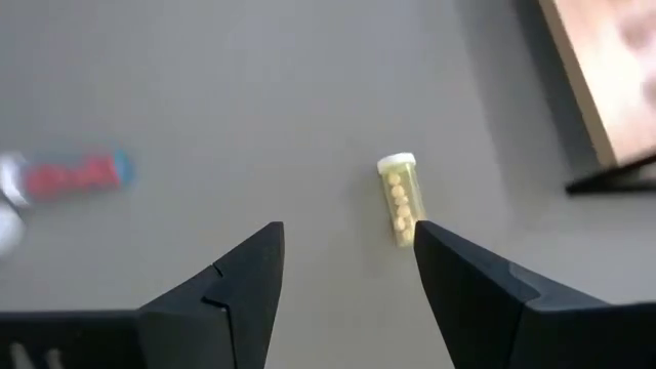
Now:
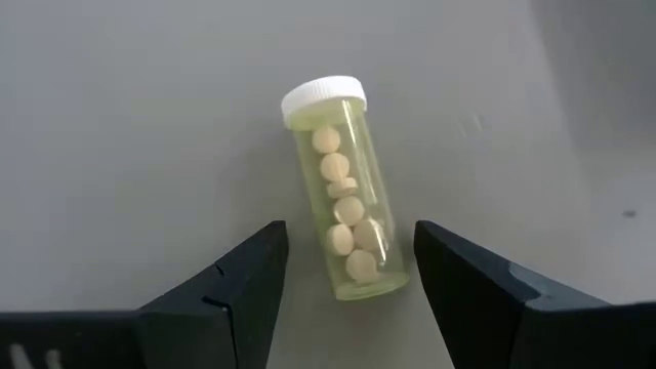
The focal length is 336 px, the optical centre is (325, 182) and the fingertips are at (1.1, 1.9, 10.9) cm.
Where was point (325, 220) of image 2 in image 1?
[394, 215]
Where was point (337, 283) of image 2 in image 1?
[399, 242]
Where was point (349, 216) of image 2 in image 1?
[403, 213]
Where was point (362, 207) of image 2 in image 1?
[409, 209]
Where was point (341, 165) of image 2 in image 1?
[401, 191]
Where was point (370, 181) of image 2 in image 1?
[418, 201]
